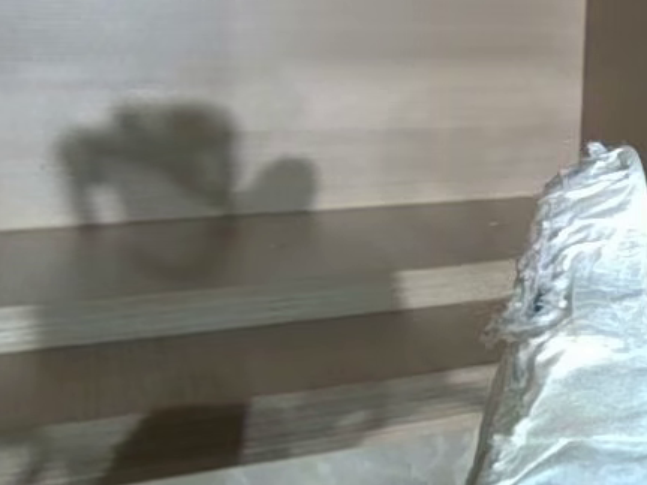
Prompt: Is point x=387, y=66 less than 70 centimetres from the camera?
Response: yes

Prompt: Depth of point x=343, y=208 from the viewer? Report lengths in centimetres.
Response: approx. 52.2 centimetres

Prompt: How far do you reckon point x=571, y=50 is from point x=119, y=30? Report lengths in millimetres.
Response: approx. 232 millimetres

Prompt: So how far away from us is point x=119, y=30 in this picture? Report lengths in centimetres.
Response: approx. 48.2 centimetres

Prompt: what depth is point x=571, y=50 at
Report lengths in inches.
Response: approx. 20.7 inches

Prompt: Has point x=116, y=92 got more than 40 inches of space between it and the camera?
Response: no

